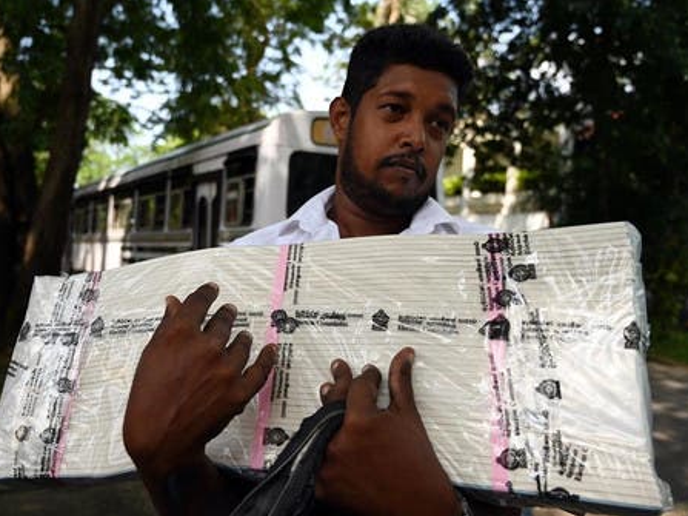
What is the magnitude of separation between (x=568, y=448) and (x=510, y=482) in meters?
0.10

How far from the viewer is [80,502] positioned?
397 cm

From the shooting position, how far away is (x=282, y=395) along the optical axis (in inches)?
42.4

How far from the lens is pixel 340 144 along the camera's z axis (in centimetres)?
167

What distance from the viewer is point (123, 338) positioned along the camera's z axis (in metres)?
1.21

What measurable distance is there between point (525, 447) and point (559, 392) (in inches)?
3.8

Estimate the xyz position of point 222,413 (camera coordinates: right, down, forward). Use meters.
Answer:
(-0.18, 0.23, 0.96)

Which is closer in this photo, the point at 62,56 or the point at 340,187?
the point at 340,187

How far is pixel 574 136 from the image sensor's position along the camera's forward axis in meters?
10.5

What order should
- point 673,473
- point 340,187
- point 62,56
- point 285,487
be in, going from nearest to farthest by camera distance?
1. point 285,487
2. point 340,187
3. point 673,473
4. point 62,56

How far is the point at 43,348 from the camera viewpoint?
4.27 feet

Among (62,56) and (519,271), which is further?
(62,56)

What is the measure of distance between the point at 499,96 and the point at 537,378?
10.3m

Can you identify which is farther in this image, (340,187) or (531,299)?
(340,187)

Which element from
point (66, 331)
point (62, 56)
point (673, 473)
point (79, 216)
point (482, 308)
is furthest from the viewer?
point (79, 216)

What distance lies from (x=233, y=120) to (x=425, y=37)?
664 inches

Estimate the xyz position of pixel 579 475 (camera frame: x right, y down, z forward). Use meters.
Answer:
(0.34, 0.31, 0.96)

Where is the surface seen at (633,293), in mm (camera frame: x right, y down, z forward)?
(426, 52, 989)

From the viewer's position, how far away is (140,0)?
381 inches

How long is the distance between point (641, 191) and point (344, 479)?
9955mm

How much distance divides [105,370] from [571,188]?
9924mm

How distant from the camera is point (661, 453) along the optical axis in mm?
5265

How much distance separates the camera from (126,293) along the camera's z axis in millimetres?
1259
